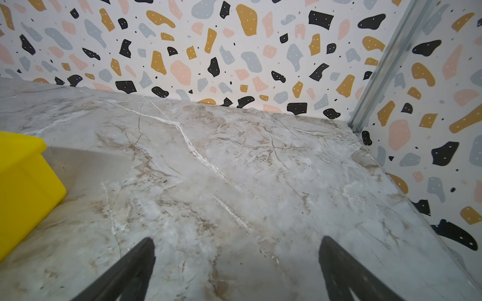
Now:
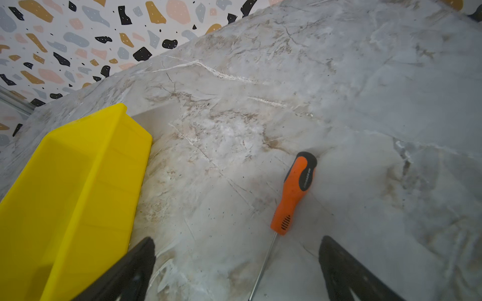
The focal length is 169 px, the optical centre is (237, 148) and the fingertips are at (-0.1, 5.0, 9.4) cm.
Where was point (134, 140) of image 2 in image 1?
[28, 196]
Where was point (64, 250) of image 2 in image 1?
out of view
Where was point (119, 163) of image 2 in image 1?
out of view
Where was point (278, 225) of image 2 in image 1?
out of view
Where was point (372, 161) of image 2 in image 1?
out of view
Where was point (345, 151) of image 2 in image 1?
out of view
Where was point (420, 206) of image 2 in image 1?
out of view
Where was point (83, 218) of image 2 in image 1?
out of view
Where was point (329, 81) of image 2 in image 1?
[302, 221]
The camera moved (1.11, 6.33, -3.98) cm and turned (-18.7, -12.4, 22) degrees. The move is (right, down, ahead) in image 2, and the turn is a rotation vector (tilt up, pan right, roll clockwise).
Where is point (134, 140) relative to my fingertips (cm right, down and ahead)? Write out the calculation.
Match in image 1: (28, 196)
Lens distortion: small
Without the rotation = (28, 196) rotated by (18.7, 12.4, -22) degrees = (128, 187)
Disparity in y = 187 - 140 = 47 px
Pixels from centre = 187 - 148 = 39 px
Depth = (focal length * move down - pixels from centre * move ahead) / disparity = (169 * 6.33 - 39 * (-3.98)) / 47 = (1069.77 - (-155.22)) / 47 = 1224.99 / 47 = 26.1 cm
Right of the camera = (x - centre x) * depth / focal length = (134 - 237) * 26.1 / 169 = -15.9 cm
Down from the camera = (y - centre y) * depth / focal length = (140 - 148) * 26.1 / 169 = -1.2 cm
From the fingertips = (right, down, depth) - fingertips = (-15.9, -1.2, 26.1) - (-0.1, 5.0, 9.4) = (-15.8, -6.2, 16.7) cm
Is that point where the fingertips would close? no
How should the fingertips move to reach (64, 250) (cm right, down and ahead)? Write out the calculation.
Match in image 1: out of view, so can't triangulate
Estimated depth ≈ 15.6 cm
Right of the camera ≈ -16.0 cm
Down from the camera ≈ 8.8 cm
From the fingertips = (right, down, depth) - fingertips = (-16.0, 8.8, 15.6) - (-0.1, 5.0, 9.4) = (-15.9, 3.8, 6.2) cm
Is that point where the fingertips would close? no
